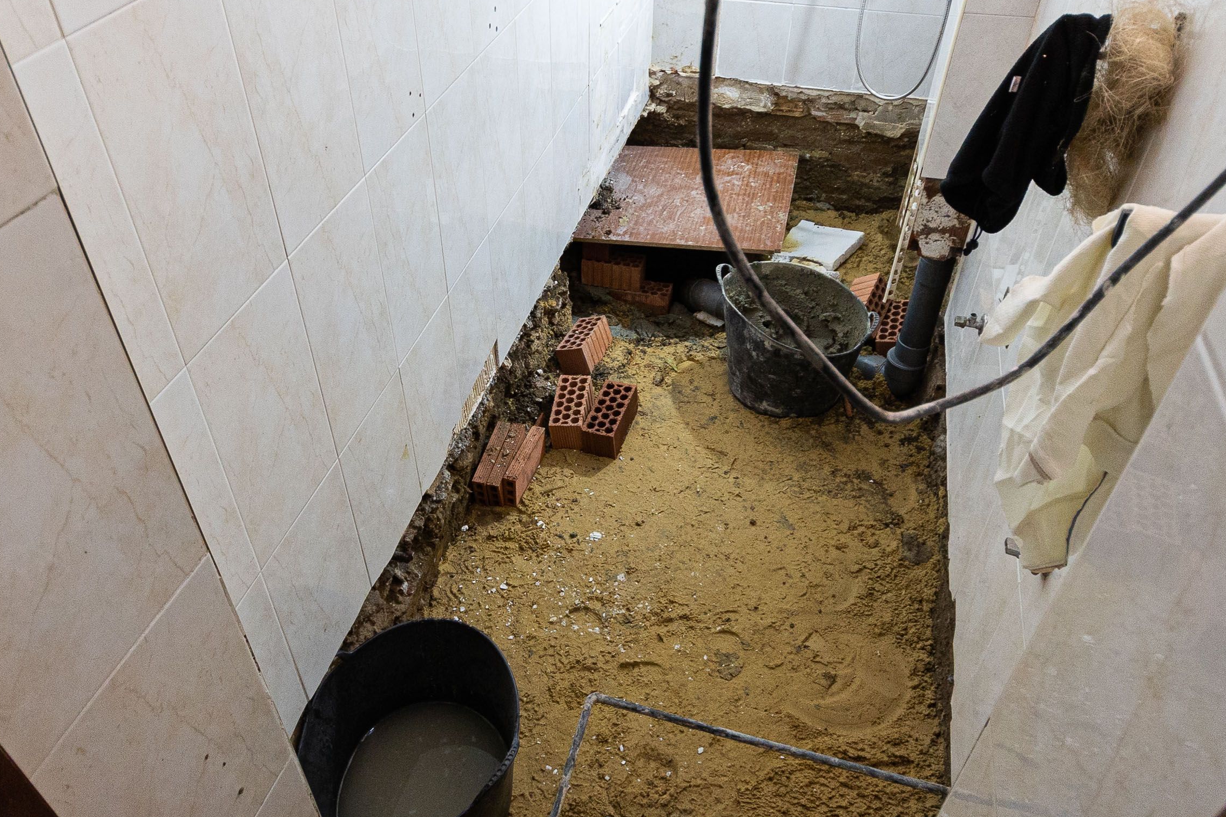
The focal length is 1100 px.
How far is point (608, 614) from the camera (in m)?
2.206
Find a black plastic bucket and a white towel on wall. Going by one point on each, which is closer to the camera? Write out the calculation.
Black plastic bucket: at (401, 688), depth ≈ 192.7 cm
White towel on wall: at (1100, 366), depth ≈ 111.8 cm
Depths: 111.8 < 192.7
Closer to the camera: white towel on wall
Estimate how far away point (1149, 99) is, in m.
1.387
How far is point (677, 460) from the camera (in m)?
2.572
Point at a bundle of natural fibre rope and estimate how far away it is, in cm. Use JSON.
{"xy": [1126, 95], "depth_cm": 139.8}
